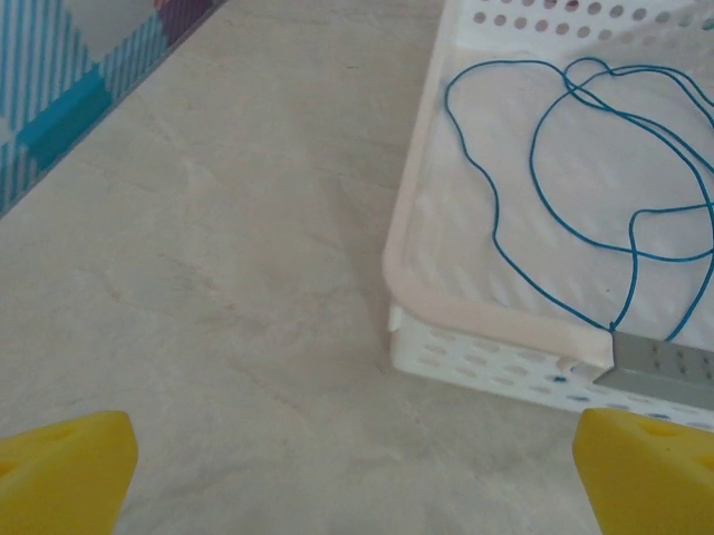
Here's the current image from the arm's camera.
left/right shift for the grey tag (cm) ... 8.0 to the right
the grey tag camera range (cm) ... 11.2
